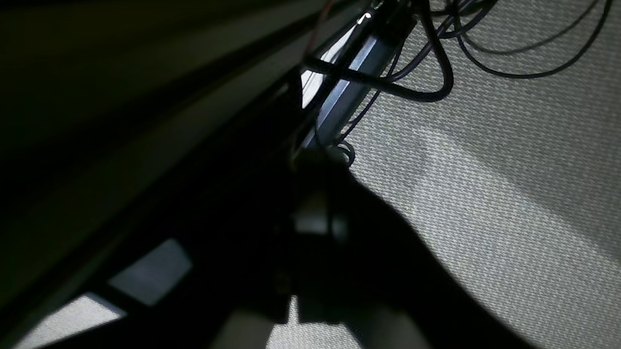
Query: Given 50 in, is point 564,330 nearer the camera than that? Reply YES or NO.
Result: YES
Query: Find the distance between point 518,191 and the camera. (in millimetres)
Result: About 648 mm
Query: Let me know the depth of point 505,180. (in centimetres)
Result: About 64.4 cm
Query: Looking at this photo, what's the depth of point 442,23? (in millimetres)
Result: About 558 mm
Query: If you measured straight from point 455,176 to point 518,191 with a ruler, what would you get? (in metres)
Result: About 0.099 m
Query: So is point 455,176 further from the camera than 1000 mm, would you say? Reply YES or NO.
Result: NO
